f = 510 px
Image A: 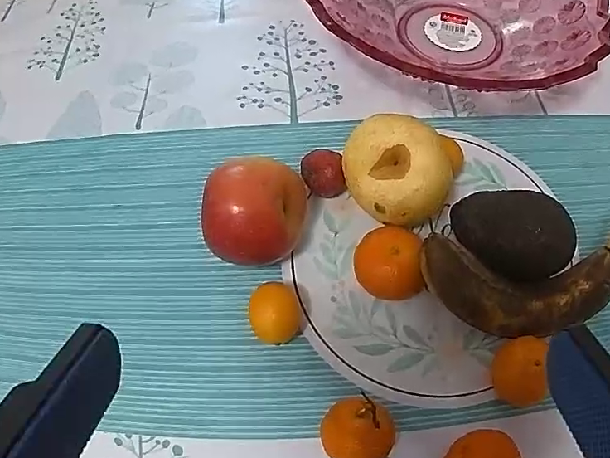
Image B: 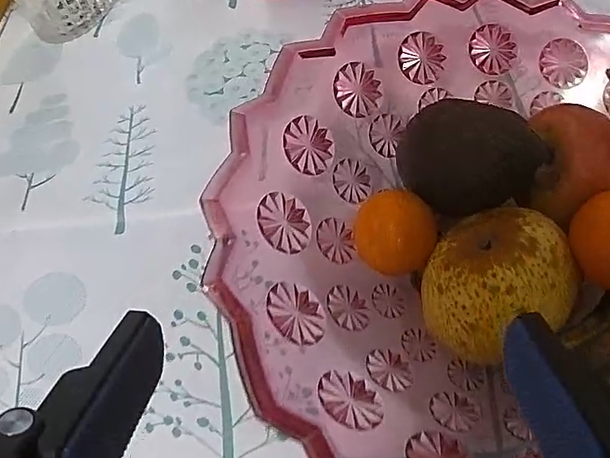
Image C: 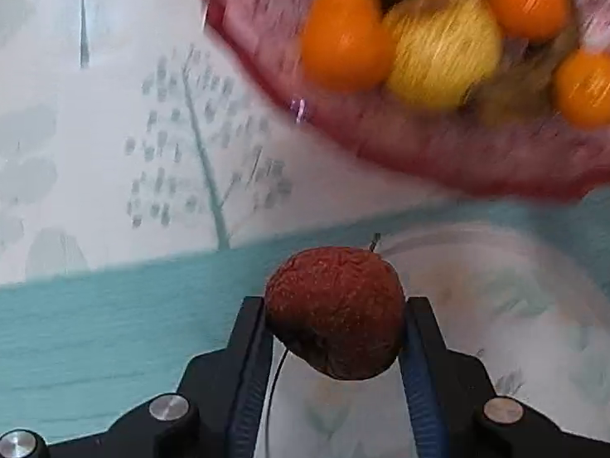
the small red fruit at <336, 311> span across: 1.2 in
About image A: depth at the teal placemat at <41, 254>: 13.0 in
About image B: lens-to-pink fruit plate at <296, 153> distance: 9.6 in
